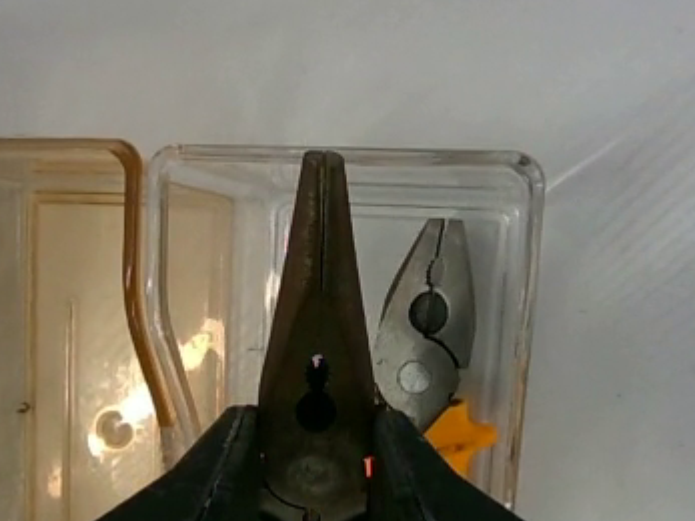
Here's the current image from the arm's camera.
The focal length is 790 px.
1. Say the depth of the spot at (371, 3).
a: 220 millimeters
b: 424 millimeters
a
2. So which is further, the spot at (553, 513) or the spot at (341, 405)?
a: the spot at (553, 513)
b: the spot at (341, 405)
a
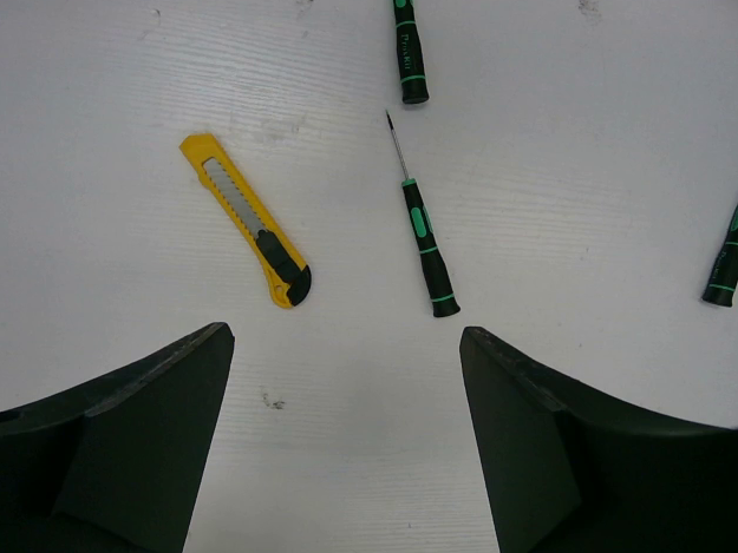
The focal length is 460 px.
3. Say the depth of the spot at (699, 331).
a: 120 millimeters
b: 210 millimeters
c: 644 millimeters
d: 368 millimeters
d
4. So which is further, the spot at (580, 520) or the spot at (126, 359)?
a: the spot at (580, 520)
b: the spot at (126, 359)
b
